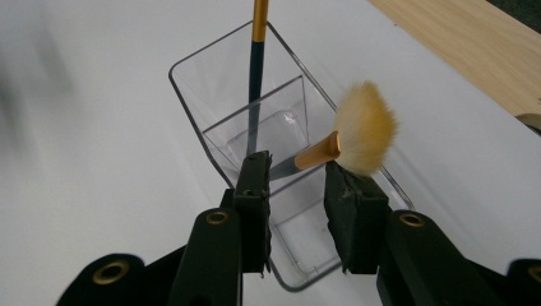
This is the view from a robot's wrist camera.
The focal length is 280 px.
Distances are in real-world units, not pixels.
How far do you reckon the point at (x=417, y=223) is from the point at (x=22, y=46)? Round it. ~47 centimeters
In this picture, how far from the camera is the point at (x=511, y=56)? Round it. ~26 centimeters
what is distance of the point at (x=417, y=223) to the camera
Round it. ~7 centimeters
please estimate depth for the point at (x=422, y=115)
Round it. ~23 centimeters
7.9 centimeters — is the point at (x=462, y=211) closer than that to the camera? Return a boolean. false
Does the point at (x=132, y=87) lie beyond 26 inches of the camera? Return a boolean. false
